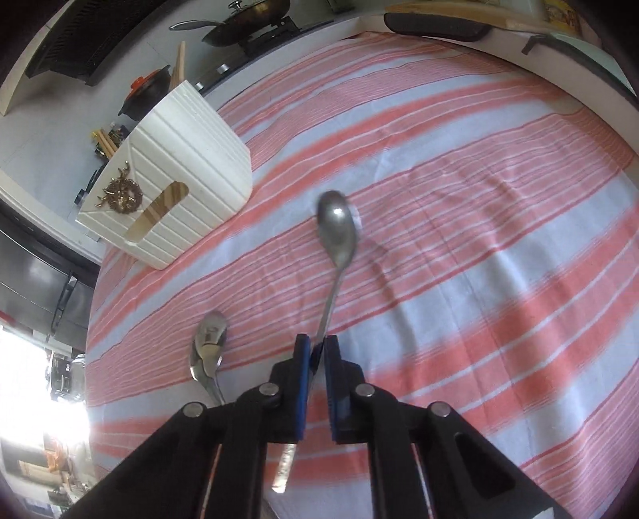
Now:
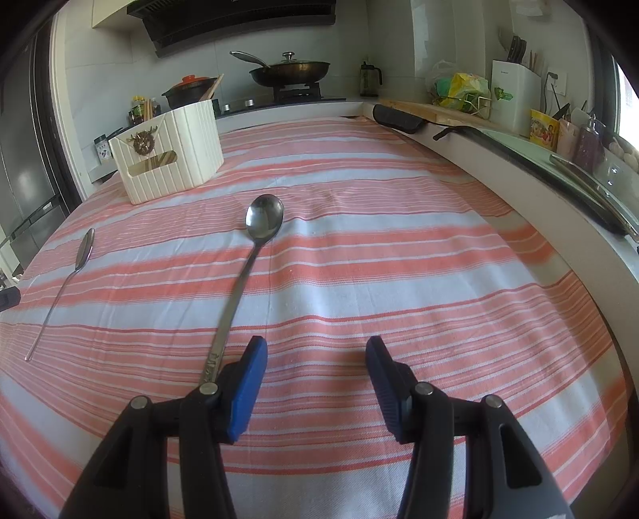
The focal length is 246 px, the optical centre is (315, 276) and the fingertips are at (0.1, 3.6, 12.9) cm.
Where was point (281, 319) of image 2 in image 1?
[547, 446]
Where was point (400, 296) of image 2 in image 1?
out of view
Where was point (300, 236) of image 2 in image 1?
[525, 297]
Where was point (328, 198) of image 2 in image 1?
[500, 189]
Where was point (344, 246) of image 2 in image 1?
[578, 297]
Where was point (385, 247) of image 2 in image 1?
[605, 280]
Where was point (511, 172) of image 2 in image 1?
out of view
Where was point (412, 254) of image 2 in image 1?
[623, 279]
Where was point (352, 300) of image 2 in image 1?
[600, 379]
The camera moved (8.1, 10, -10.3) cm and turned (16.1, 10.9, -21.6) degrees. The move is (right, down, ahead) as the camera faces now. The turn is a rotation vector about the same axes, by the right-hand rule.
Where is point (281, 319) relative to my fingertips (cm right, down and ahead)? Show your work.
In image 1: (547, 446)
Lens distortion: too large to triangulate
Depth: about 14.0 cm
Right of the camera = (x - centre x) * depth / focal length = (281 - 315) * 14.0 / 246 = -1.9 cm
Down from the camera = (y - centre y) * depth / focal length = (319 - 276) * 14.0 / 246 = 2.4 cm
From the fingertips = (right, down, depth) - fingertips = (-1.9, 2.4, 14.0) - (0.1, 3.6, 12.9) = (-2.0, -1.2, 1.1) cm
Between the fingers? maybe
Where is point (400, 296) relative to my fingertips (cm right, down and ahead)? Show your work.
In image 1: out of view, so can't triangulate
Depth: about 14.6 cm
Right of the camera: about 5.3 cm
Down from the camera: about 1.3 cm
From the fingertips = (right, down, depth) - fingertips = (5.3, 1.3, 14.6) - (0.1, 3.6, 12.9) = (5.2, -2.3, 1.7) cm
Between the fingers? no
